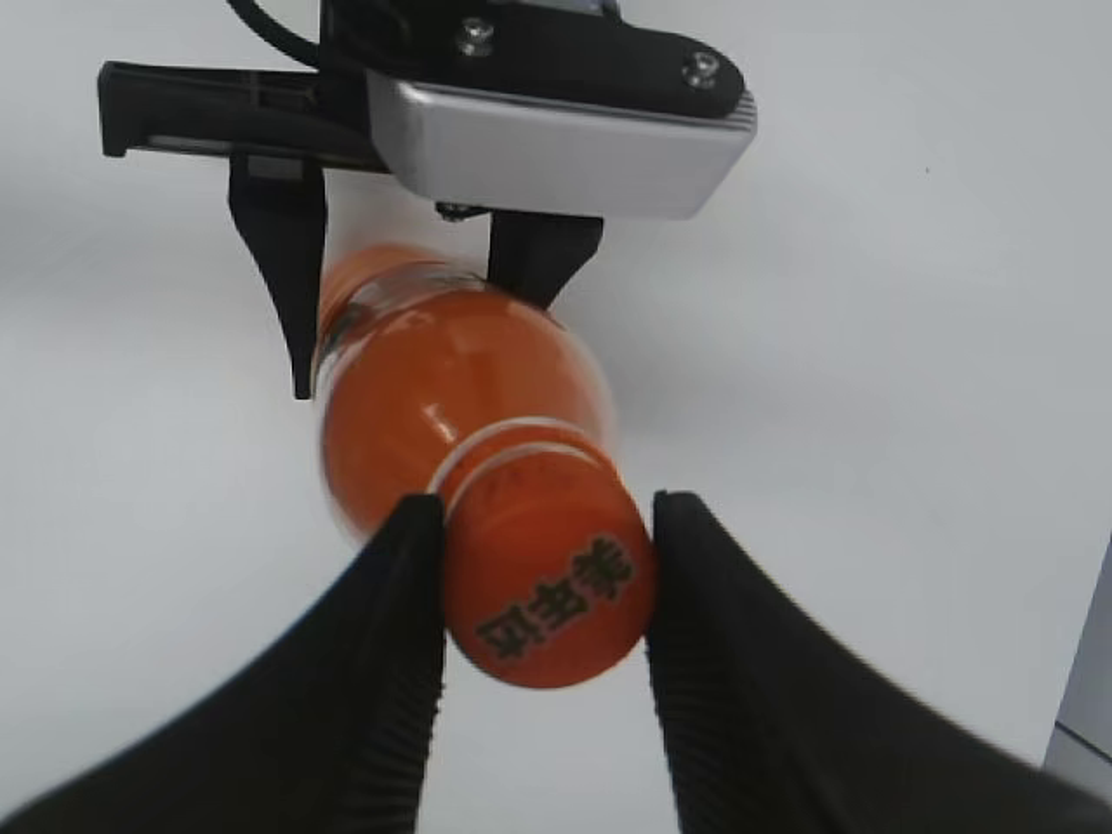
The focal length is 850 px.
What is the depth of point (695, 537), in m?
0.102
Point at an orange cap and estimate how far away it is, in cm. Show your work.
Position in the image: (549, 563)
Opposite edges: (550, 447), (550, 687)
Span in pixels = 687 - 447 = 240 px
Actual span: about 3.1 cm
Distance from the camera = focal length * actual span / span in pixels = 850 * 3.1 / 240 = 11.0 cm
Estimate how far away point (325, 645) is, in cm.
8.1
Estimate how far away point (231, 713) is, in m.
0.070
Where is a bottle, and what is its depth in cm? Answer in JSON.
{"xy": [457, 395], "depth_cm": 14.6}
